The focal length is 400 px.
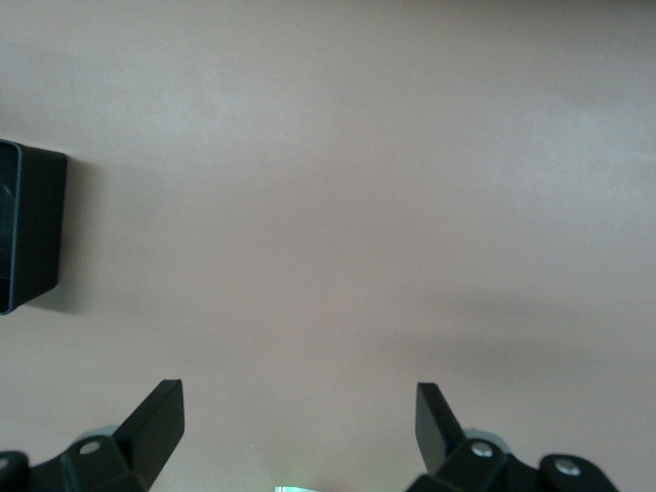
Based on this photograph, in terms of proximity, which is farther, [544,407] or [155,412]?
[544,407]

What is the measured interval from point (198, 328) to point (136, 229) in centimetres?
18.7

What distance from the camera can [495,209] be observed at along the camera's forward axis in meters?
0.597

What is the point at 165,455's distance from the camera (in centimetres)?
13.4

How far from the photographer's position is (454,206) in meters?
0.599

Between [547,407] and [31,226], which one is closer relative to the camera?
[31,226]

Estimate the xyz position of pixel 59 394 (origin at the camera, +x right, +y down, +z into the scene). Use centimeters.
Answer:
(-46.8, 25.3, 67.9)

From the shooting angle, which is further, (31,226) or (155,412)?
(31,226)

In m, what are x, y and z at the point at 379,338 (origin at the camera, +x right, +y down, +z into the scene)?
(0.079, 0.146, 0.637)

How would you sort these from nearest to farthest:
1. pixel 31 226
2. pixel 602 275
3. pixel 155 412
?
pixel 155 412 → pixel 31 226 → pixel 602 275

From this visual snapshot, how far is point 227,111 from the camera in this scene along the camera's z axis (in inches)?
23.29

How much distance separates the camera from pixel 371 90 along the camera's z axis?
57.8 cm

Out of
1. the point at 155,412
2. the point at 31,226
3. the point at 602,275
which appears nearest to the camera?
the point at 155,412

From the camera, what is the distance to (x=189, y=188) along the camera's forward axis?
61.3cm

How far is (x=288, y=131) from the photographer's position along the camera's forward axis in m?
0.592

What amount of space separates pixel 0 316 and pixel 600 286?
38.36 inches

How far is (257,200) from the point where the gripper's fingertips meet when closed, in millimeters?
477

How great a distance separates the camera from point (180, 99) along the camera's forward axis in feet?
1.942

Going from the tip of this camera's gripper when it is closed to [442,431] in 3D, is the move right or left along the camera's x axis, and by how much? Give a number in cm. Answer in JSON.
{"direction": "right", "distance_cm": 4.3}

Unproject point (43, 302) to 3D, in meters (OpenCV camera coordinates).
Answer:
(-0.477, 0.092, 0.653)

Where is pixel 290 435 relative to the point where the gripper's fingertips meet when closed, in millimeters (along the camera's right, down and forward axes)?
(-57, 260, 508)

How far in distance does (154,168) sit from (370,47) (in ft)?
1.220

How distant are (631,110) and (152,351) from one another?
0.826 m

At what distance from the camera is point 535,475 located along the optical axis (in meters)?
0.100

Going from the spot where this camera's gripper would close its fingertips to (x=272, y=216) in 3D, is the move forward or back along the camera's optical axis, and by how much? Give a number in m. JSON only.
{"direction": "forward", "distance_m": 0.450}

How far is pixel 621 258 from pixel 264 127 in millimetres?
578

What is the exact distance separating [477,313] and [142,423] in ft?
1.913
